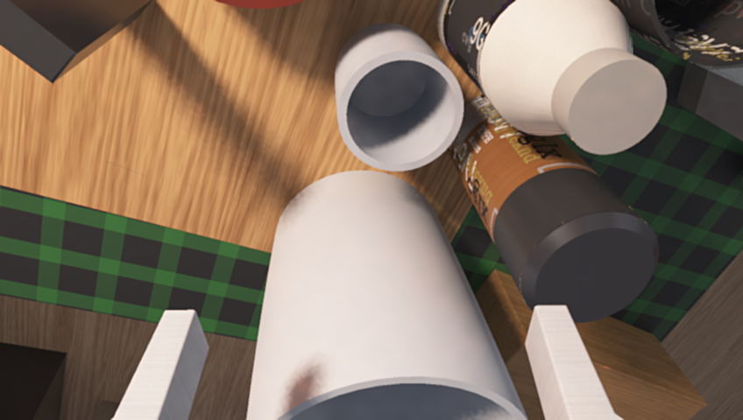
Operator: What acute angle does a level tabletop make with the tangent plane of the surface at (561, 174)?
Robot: 90°
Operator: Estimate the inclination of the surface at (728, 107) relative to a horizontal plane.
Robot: 90°
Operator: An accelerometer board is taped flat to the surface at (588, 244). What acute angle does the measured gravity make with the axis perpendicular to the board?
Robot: 0°
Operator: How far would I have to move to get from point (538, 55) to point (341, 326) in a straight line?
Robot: 12 centimetres
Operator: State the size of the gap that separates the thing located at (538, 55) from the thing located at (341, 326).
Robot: 7 centimetres
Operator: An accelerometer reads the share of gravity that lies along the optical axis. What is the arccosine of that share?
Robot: 32°
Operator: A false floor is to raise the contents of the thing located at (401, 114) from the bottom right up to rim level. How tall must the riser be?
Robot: 6 centimetres
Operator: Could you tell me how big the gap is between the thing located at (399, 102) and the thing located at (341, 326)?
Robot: 3 centimetres
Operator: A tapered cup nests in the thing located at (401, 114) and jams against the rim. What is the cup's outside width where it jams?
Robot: 5 centimetres
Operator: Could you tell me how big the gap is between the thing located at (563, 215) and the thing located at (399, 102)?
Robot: 2 centimetres
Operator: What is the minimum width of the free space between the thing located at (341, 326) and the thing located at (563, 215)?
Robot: 2 centimetres
